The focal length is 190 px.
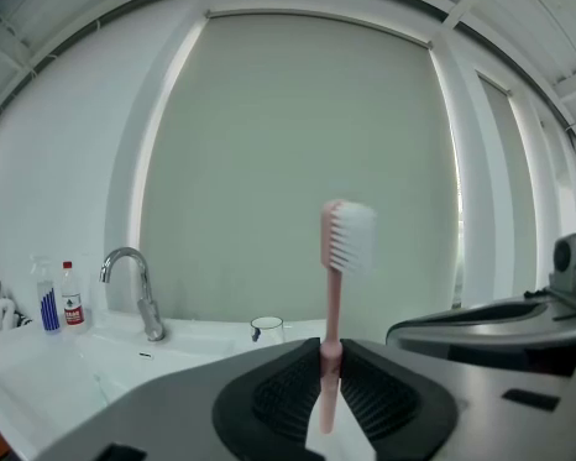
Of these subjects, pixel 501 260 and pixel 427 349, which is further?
pixel 501 260

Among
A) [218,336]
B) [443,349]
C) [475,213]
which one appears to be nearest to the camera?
[443,349]

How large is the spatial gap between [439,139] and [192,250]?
52.69 inches

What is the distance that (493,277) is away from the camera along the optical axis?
0.530 metres

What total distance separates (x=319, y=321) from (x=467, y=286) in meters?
0.876

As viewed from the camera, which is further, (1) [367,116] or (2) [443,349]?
(1) [367,116]

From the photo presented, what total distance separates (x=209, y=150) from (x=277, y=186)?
32.3 cm

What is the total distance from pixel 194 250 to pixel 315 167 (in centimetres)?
57.2

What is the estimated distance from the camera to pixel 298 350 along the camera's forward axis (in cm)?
8.7

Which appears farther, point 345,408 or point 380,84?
point 380,84

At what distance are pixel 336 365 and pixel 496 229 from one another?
3.429ft

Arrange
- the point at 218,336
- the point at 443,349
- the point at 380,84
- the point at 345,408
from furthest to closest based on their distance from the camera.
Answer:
1. the point at 380,84
2. the point at 218,336
3. the point at 345,408
4. the point at 443,349

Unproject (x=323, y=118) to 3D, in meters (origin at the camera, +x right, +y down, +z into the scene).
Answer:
(0.137, -0.503, 0.761)

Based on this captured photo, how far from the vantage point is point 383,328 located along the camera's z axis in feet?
2.306

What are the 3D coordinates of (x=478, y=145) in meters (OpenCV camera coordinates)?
(0.960, -0.490, 0.624)

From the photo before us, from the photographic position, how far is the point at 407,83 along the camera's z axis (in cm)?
80.4

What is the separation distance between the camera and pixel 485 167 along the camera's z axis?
23.66 inches

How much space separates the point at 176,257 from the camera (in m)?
0.700

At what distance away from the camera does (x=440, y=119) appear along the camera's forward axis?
79.7cm

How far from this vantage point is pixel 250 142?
0.745 m

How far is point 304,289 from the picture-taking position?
0.702 m

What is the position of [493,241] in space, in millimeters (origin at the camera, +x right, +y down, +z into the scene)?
(955, 29, 551)

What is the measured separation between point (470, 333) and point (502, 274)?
1069 millimetres
